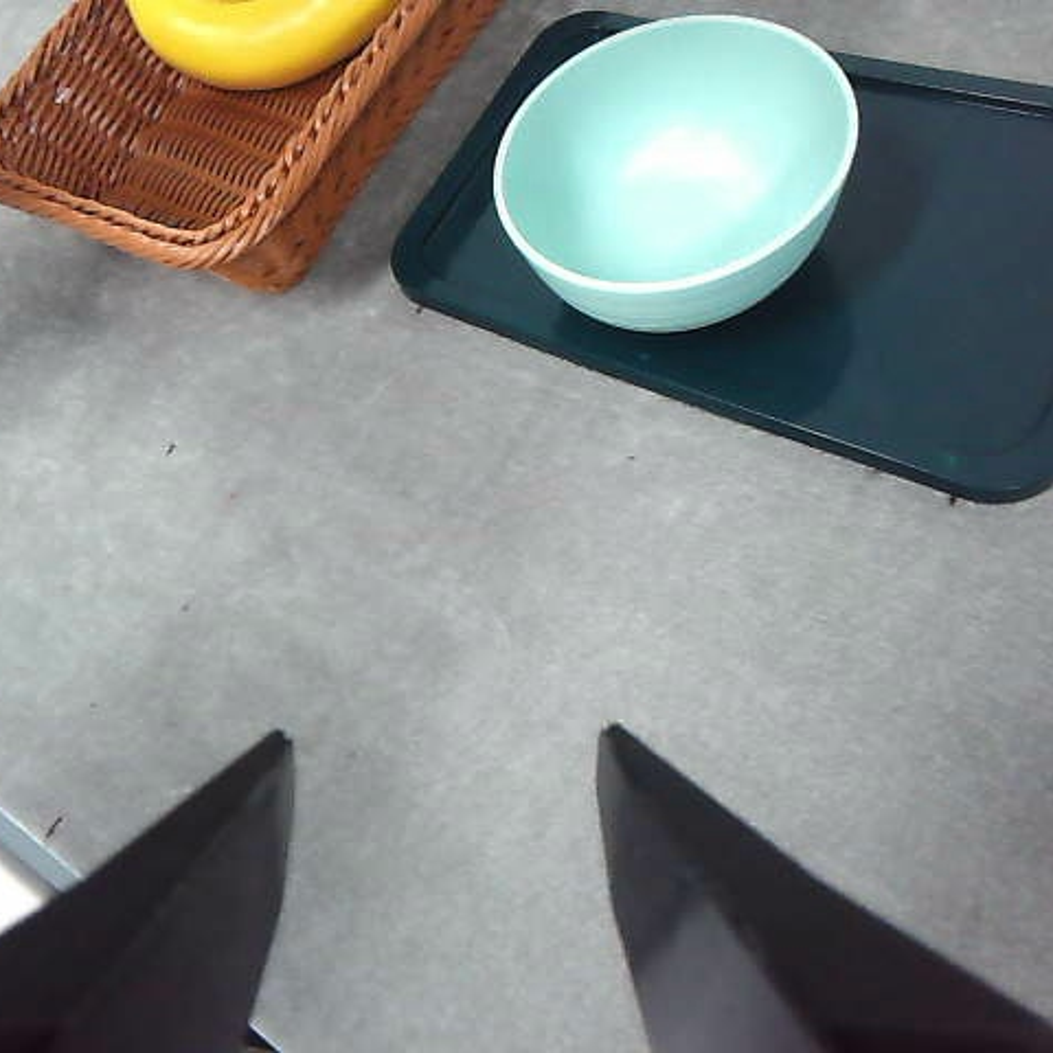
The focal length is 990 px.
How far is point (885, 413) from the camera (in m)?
0.329
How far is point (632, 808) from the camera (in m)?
0.102
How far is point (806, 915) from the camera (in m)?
0.079
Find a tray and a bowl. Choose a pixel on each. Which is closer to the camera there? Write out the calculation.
Tray: at (950, 332), depth ≈ 33.5 cm
Bowl: at (683, 165), depth ≈ 38.4 cm
Comparison: 33.5 < 38.4
Answer: tray
